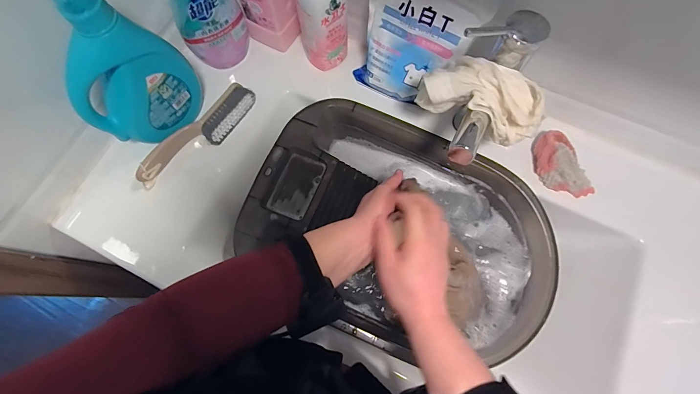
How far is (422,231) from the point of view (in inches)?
13.87

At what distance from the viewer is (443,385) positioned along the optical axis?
0.958 feet

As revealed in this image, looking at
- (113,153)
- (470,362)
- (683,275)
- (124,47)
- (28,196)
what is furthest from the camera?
(683,275)

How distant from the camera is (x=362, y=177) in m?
0.544

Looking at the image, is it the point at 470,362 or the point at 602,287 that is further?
the point at 602,287

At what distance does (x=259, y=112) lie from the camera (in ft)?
1.826

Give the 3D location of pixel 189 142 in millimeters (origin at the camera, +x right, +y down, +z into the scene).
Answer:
(-260, -88, 528)

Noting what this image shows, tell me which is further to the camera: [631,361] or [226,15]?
[631,361]

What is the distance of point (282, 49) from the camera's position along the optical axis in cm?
58.3

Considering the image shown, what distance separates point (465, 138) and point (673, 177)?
20.85 inches

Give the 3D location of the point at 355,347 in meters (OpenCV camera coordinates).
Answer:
(0.007, 0.201, 0.435)

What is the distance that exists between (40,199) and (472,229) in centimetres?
65.8

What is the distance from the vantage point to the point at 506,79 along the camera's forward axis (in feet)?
1.214

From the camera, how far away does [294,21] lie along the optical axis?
562mm

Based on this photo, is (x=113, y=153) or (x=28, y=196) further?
(x=113, y=153)

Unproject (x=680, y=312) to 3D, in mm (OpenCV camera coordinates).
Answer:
(583, 204, 575)

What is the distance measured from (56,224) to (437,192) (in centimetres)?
60.3

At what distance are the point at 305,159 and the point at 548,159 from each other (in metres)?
0.374

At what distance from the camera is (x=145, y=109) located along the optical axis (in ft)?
1.495

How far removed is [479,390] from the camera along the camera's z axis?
28.4 centimetres

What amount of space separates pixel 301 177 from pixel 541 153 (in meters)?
0.374

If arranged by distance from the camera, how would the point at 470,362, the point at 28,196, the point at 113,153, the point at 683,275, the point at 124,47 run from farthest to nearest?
the point at 683,275 → the point at 113,153 → the point at 28,196 → the point at 124,47 → the point at 470,362

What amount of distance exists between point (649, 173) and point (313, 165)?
25.78 inches
